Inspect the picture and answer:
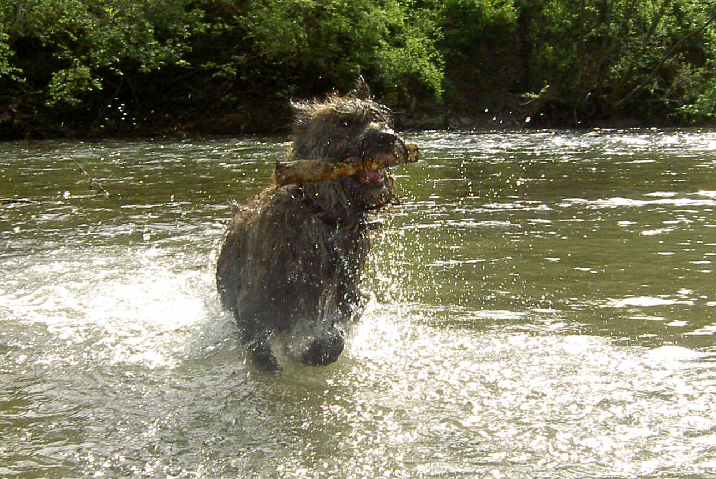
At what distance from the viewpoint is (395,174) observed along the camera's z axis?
42.0 feet

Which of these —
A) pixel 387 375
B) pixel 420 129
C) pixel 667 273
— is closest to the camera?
pixel 387 375

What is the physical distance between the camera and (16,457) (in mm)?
3543

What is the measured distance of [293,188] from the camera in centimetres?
478

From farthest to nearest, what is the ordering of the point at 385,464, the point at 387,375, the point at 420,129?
the point at 420,129
the point at 387,375
the point at 385,464

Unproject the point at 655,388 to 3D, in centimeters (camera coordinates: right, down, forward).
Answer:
(160, 80, 412)

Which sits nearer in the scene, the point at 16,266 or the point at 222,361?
the point at 222,361

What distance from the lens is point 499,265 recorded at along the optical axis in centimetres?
693

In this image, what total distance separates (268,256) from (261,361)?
2.12ft

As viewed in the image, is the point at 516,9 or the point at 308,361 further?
the point at 516,9

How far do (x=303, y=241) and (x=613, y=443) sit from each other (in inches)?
83.0

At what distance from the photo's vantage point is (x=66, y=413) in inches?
158

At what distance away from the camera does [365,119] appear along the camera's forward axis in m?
4.70

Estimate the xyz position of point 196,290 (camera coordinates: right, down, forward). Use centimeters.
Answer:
(-137, 43, 652)

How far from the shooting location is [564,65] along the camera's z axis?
2398 centimetres

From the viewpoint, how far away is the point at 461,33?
2625 centimetres

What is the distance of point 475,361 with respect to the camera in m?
4.62

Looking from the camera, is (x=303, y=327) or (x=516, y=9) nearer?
(x=303, y=327)

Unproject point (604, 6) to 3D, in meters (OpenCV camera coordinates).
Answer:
(7.54, -7.11, 23.45)

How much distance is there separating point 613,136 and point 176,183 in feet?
38.5

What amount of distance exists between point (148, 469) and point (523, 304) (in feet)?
10.7

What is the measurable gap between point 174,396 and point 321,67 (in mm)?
19709

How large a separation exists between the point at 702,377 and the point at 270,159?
38.6 ft
